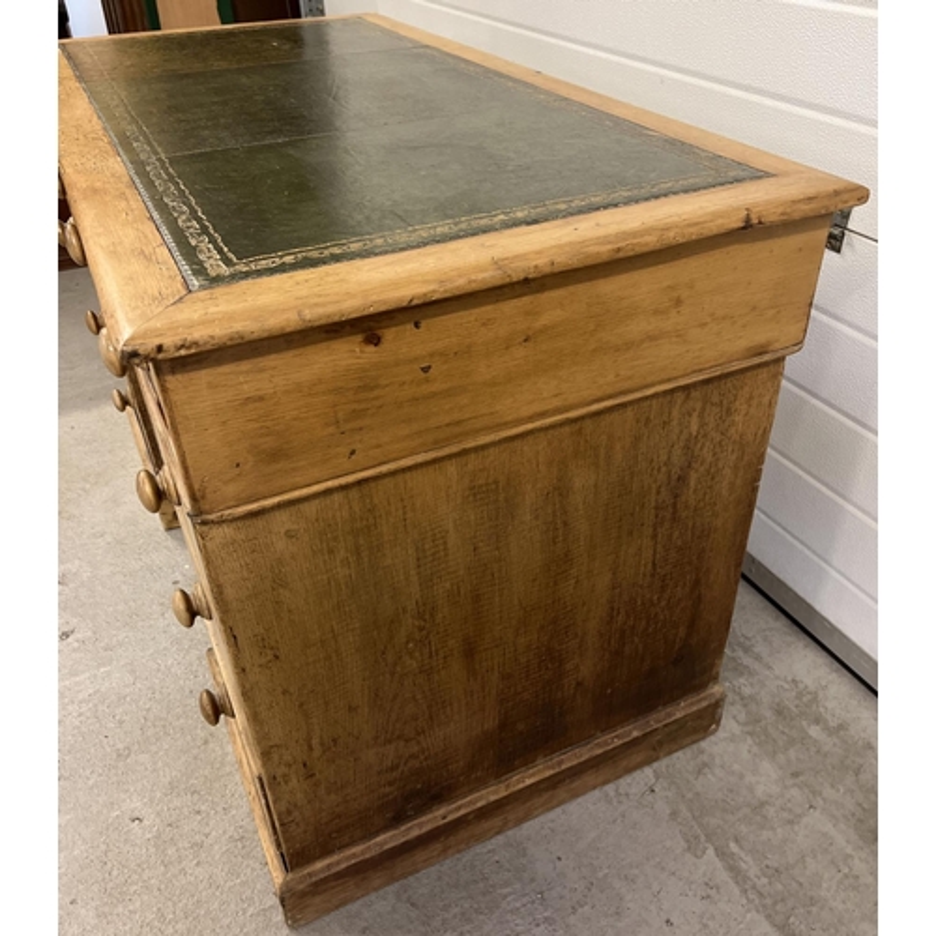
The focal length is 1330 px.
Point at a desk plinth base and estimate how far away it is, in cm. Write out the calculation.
Location: (476, 807)
Opposite edges: (274, 882), (719, 717)
Apparent size = sqrt((719 - 274)^2 + (882 - 717)^2) = 475 px
Real size: about 61.2 cm
Distance = focal length * real size / apparent size = 1330 * 61.2 / 475 = 171.4 cm
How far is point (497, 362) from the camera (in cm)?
132.6
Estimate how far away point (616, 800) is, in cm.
178.0
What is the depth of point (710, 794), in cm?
178.6
